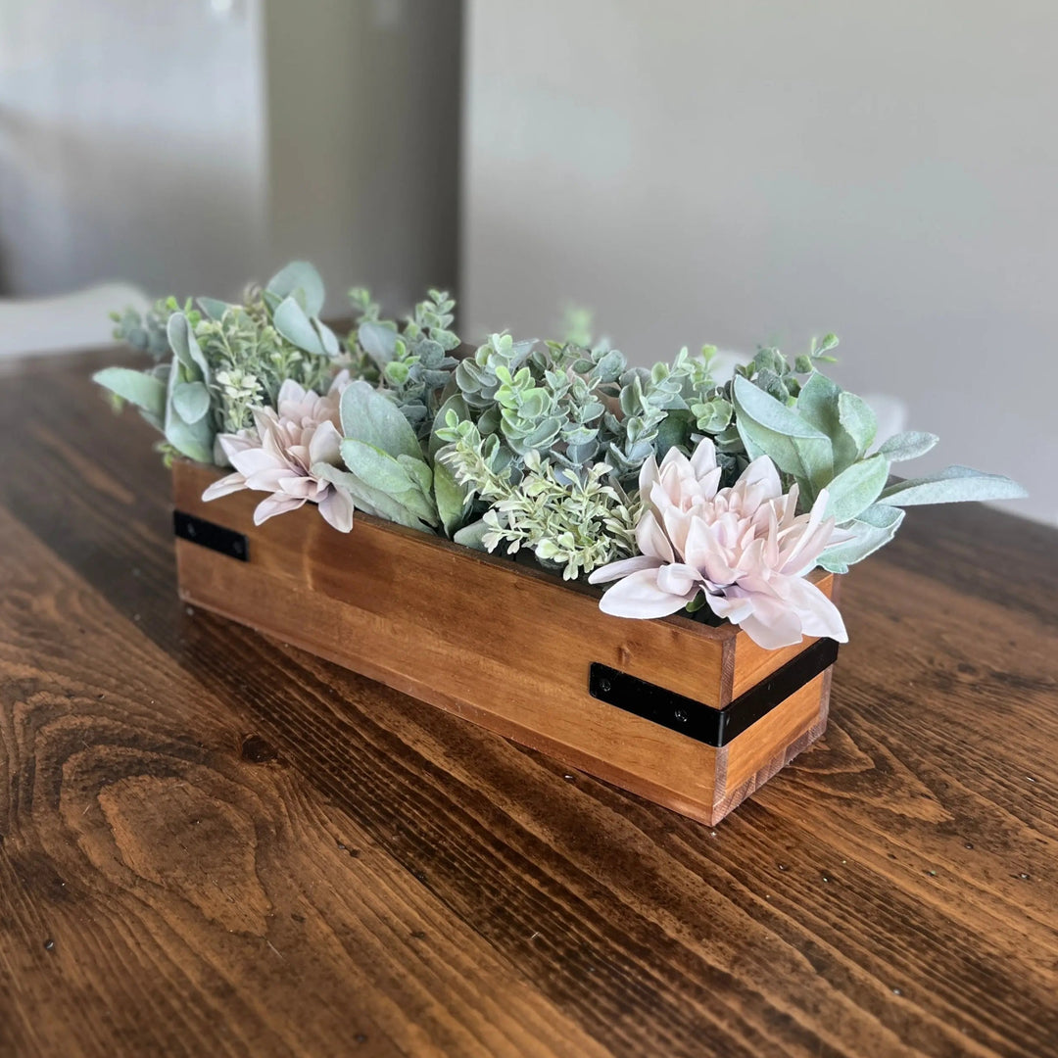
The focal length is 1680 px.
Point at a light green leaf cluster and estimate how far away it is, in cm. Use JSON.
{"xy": [845, 457], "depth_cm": 80.0}
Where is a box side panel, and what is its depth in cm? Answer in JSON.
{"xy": [466, 599], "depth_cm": 84.0}
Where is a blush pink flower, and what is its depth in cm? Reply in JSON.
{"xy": [726, 551], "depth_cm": 75.0}
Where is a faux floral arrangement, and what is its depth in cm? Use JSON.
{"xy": [540, 447], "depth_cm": 79.3}
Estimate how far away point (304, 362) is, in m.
0.970
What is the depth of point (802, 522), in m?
0.749
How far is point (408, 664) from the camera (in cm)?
88.8
